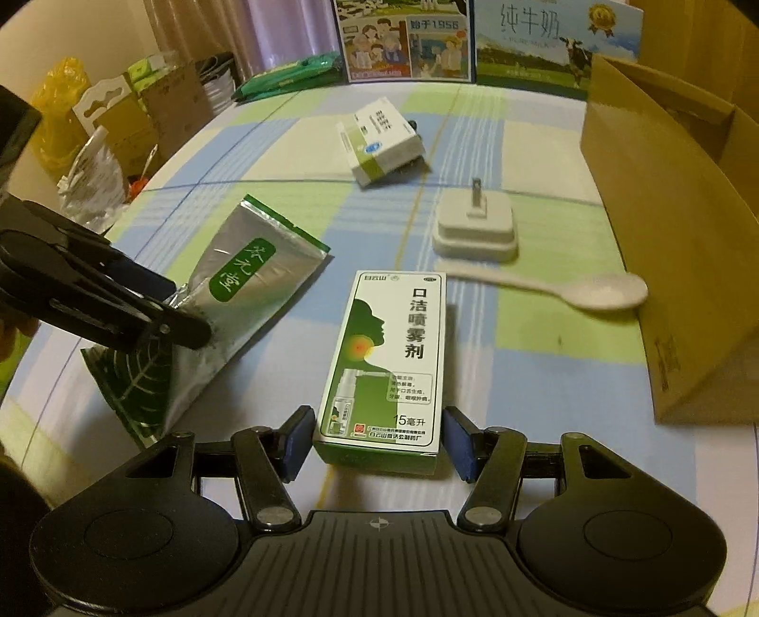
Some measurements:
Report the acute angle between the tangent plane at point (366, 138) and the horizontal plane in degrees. 20
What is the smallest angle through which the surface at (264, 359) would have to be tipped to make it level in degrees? 0
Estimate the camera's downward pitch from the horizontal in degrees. 52
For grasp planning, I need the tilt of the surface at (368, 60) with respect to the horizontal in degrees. 89
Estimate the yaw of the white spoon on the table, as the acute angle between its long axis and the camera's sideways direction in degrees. 16
